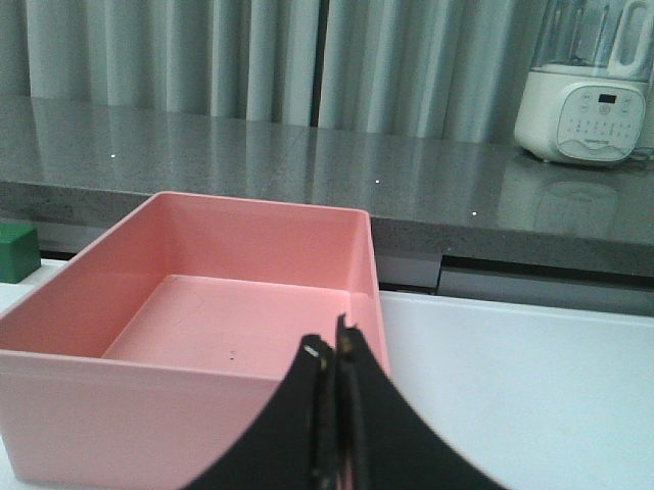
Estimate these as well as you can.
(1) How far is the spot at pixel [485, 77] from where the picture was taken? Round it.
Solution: The depth is 1.14 m.
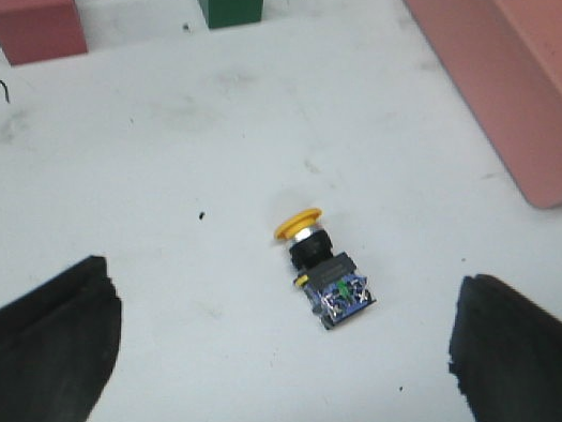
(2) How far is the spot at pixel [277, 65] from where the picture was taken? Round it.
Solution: The depth is 0.45 m.
